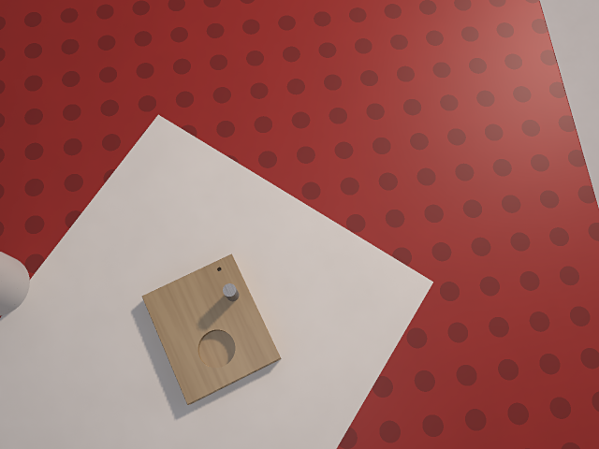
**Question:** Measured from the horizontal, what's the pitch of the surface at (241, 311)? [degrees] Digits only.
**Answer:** 0

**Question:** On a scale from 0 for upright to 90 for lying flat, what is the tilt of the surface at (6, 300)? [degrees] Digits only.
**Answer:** 0

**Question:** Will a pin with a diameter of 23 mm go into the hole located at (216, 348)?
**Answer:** yes

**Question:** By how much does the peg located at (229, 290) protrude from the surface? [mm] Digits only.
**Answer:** 29

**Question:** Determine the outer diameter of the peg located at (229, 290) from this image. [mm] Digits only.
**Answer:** 12

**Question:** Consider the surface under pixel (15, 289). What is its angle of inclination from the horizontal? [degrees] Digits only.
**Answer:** 90

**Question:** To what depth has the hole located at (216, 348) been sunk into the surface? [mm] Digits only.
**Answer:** 9

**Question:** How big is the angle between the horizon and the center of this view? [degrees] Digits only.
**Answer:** 74

